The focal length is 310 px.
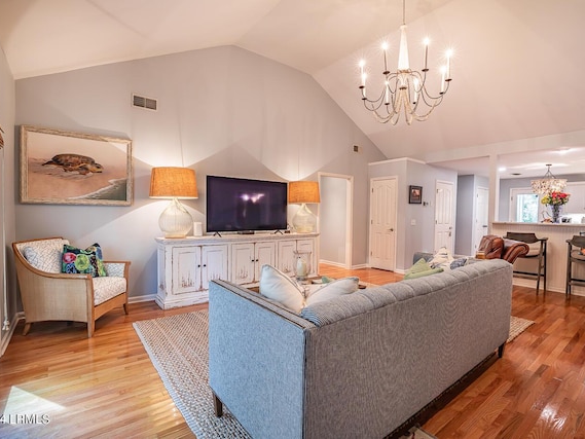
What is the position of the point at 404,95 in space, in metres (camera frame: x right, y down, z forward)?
(1.15, -1.28, 3.11)

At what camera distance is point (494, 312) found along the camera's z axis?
235cm

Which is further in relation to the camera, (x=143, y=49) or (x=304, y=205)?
(x=304, y=205)

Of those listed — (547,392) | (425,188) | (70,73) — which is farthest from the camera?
(425,188)

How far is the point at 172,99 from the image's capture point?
4.23 m

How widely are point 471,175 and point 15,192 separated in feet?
31.0

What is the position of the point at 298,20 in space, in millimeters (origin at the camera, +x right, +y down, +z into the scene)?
(84, -2671, 4084)

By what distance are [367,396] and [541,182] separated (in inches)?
316

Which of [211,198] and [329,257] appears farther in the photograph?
[329,257]

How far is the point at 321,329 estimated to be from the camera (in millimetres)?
1139

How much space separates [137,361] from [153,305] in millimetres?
1535

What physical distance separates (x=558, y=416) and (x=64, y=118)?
5.13m

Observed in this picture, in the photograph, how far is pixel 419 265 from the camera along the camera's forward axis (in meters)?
2.56

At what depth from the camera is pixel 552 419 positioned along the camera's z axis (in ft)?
5.96

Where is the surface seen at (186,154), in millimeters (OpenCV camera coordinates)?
(-1507, -924, 4371)

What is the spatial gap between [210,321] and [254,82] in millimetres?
4260

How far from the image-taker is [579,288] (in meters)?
4.57

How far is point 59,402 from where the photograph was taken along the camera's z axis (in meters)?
1.95

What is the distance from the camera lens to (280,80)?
17.6 feet

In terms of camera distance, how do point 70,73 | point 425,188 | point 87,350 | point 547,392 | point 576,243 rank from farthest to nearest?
point 425,188 → point 576,243 → point 70,73 → point 87,350 → point 547,392

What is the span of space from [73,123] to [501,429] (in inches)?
188

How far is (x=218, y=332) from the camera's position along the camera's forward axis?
1773 mm

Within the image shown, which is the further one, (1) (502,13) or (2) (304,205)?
(2) (304,205)
